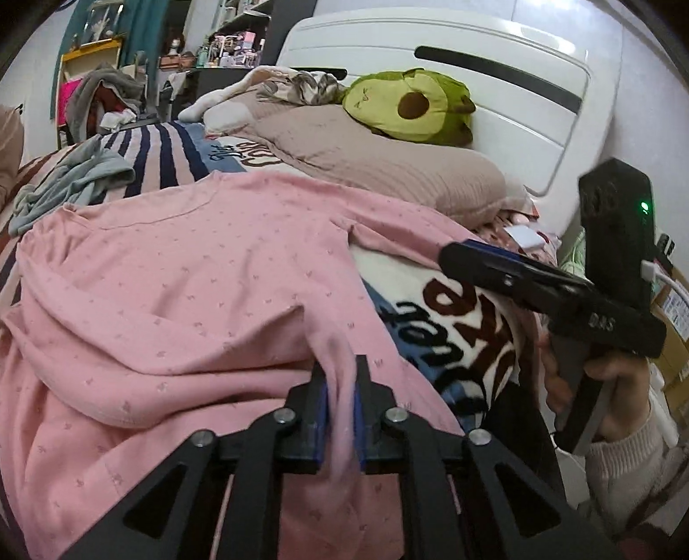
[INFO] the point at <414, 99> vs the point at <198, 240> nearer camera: The point at <198, 240>
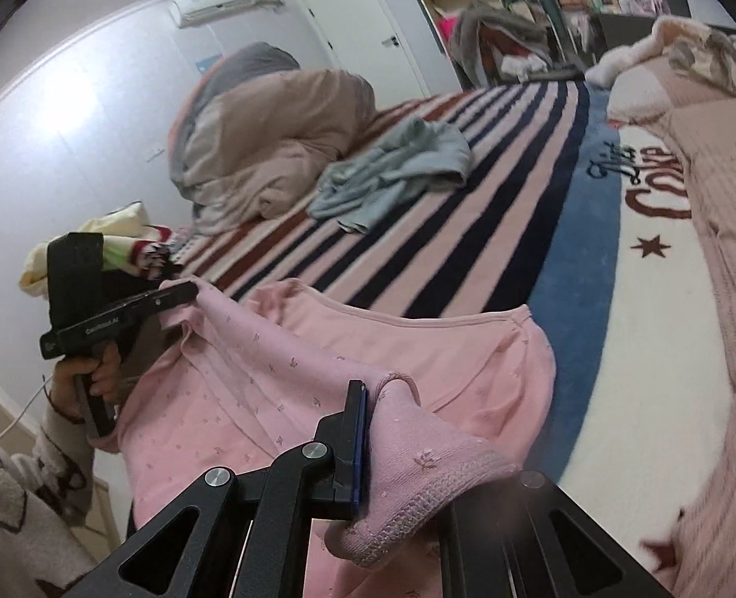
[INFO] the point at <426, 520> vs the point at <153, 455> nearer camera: The point at <426, 520>
